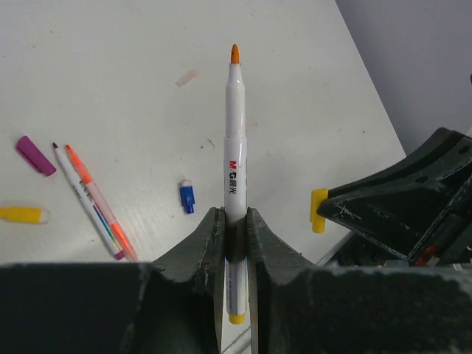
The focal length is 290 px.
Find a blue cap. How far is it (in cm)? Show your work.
Position in the image: (187, 198)
Endpoints: (184, 180), (190, 213)
Size in the image = sqrt((190 - 184)^2 + (213 - 180)^2) = 34 px
Actual size ≈ 4.0 cm
Depth = focal length * actual size / size in the image = 290 * 4.0 / 34 = 34.1 cm
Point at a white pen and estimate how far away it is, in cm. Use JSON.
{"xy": [72, 176], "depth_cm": 29.0}
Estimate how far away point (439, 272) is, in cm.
3.3
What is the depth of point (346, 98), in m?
0.597
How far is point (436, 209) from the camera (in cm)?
21.5
